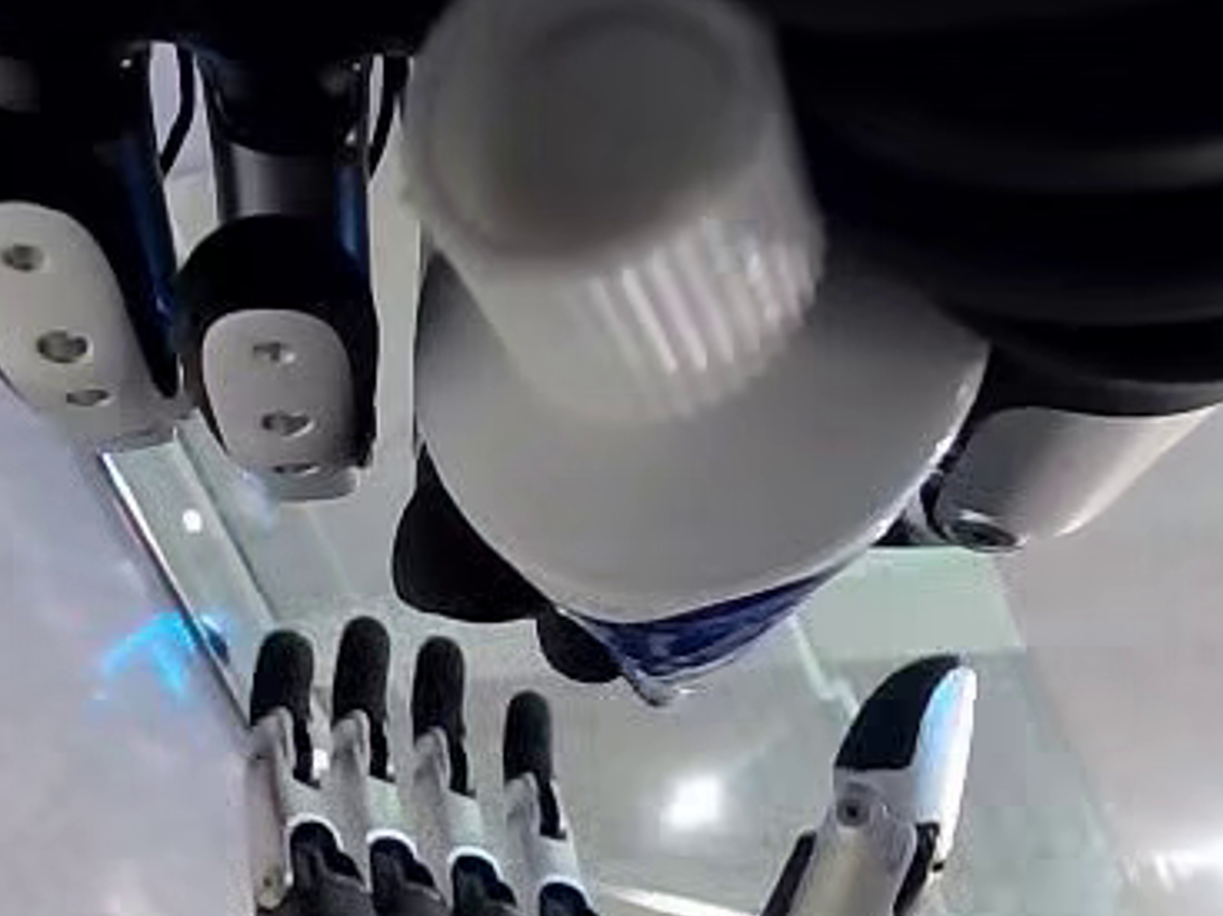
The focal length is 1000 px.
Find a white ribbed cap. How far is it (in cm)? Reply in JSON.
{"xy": [608, 178], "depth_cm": 6.1}
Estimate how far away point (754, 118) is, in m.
0.058
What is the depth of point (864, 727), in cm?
15.7
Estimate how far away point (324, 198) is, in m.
0.104
